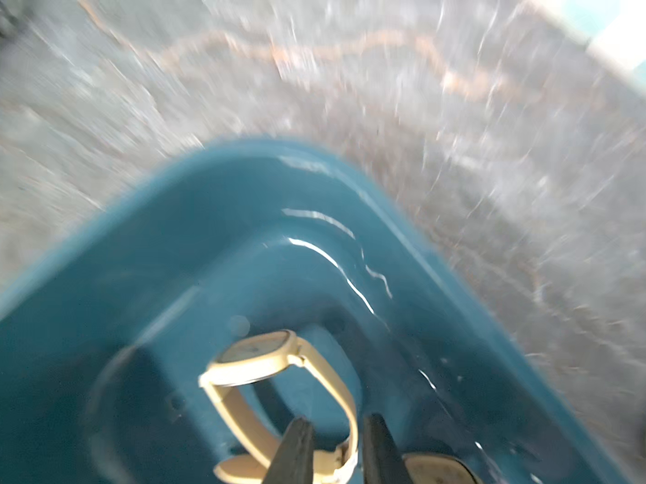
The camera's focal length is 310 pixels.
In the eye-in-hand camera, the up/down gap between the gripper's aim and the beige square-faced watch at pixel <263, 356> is 0.3 inches up.
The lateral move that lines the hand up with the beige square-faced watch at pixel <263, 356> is 1.1 inches left.
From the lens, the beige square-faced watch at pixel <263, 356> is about 4.6 inches away.
